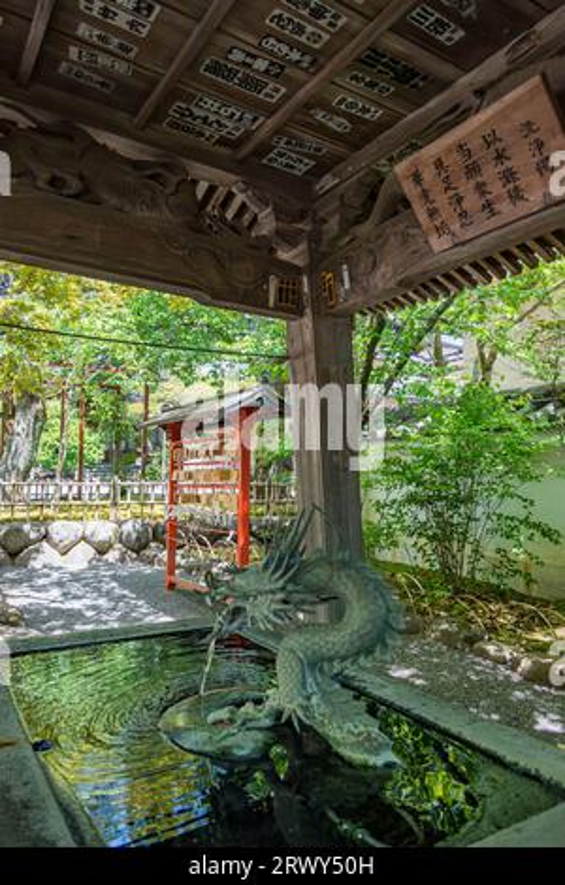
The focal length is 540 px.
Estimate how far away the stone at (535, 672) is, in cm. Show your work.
Opposite edges: (521, 658), (559, 686)
True size ≈ 40.8 cm
Size in pixels = √((559 − 521)² + (686 − 658)²) = 47 px
Depth = focal length × true size / size in pixels = 540 × 40.8 / 47 = 468.8 cm
